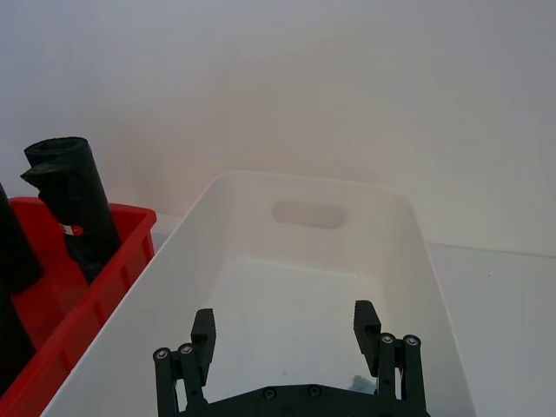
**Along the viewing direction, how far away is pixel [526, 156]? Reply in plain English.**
Close to 14.7 inches.

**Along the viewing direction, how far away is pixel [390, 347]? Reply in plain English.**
Close to 5.4 inches.

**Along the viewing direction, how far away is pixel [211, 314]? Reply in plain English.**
Close to 6.3 inches.

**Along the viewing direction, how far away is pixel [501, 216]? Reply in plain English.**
Close to 16.4 inches.

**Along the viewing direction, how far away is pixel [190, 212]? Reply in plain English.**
Close to 11.4 inches.

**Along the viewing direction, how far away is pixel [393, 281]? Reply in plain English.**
Close to 12.6 inches.

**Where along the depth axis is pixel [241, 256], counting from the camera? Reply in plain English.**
Looks like 15.6 inches.

